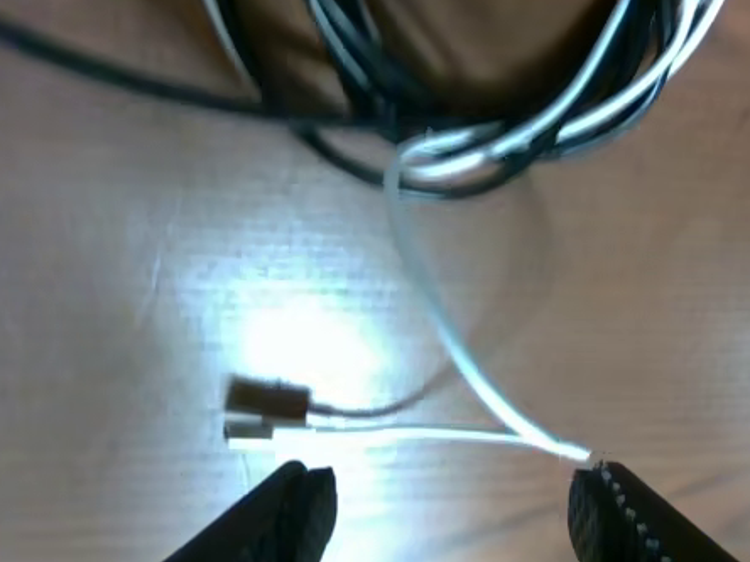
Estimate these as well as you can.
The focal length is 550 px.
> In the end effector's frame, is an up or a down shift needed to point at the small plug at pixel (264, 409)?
Down.
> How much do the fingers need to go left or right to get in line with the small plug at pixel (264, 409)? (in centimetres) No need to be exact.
6 cm left.
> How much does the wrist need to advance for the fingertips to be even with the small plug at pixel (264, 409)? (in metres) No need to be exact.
About 0.07 m.
